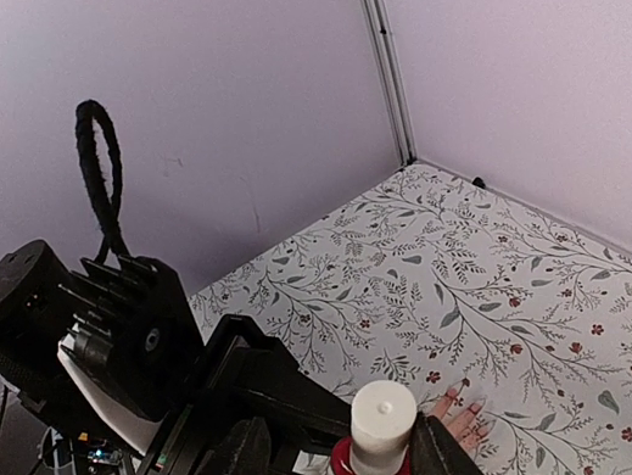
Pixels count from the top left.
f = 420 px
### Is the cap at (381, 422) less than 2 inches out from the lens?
No.

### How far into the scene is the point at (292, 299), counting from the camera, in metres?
About 0.629 metres.

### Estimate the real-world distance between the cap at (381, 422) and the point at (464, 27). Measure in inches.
About 25.4 inches.

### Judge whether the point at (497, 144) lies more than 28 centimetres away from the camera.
Yes.

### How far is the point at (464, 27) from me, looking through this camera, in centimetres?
About 56.7 centimetres.

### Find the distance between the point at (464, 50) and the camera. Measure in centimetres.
About 59.7 centimetres.

